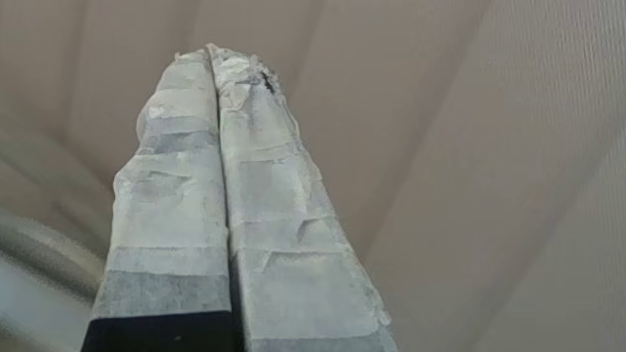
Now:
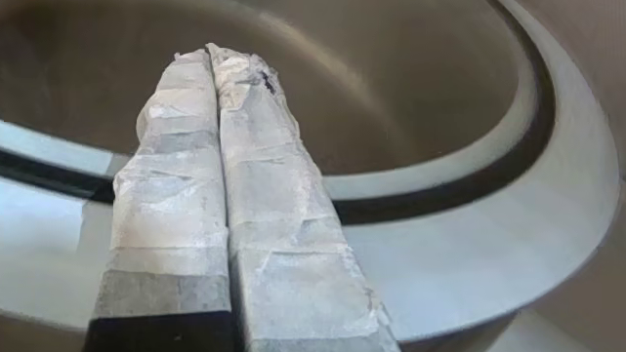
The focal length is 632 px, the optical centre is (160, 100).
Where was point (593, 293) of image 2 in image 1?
out of view
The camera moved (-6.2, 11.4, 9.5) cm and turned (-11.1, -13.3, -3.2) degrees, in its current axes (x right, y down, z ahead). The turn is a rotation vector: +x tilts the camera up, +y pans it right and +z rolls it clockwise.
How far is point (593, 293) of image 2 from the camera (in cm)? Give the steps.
Same point in image 1: out of view, so can't triangulate
Estimated depth ~ 31.6 cm
